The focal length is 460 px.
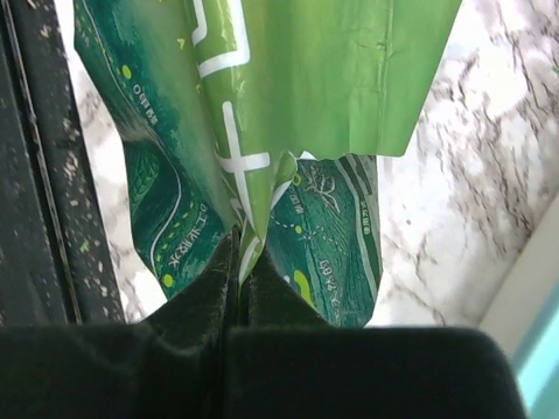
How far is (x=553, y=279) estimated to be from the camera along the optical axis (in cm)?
21.5

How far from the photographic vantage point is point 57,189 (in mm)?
292

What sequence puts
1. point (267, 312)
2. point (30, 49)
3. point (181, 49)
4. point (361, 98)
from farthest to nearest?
point (30, 49) > point (361, 98) > point (181, 49) > point (267, 312)

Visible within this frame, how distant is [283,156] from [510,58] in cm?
22.7

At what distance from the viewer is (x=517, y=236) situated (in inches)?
11.50

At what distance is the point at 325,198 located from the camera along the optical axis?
168 millimetres

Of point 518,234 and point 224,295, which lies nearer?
point 224,295

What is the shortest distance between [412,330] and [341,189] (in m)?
0.137

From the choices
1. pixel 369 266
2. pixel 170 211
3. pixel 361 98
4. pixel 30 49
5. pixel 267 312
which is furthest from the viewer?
pixel 30 49

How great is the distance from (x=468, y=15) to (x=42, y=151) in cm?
28.0

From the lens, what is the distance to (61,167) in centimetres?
29.1

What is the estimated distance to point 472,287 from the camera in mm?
296

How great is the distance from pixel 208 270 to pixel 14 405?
8.1 centimetres

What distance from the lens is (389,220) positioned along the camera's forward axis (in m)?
0.289

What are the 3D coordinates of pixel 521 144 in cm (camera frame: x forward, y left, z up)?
(28.5, -15.0, 4.1)

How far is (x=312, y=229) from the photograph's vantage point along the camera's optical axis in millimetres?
168

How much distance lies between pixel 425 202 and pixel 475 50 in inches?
3.84

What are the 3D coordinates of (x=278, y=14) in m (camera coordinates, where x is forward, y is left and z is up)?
(0.113, 0.000, 0.049)

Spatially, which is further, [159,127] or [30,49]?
[30,49]

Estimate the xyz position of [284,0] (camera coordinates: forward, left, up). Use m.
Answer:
(0.114, -0.001, 0.053)

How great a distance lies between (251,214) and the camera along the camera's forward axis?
10.5 cm

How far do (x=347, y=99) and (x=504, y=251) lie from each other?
19.8cm

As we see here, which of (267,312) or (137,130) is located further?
(137,130)
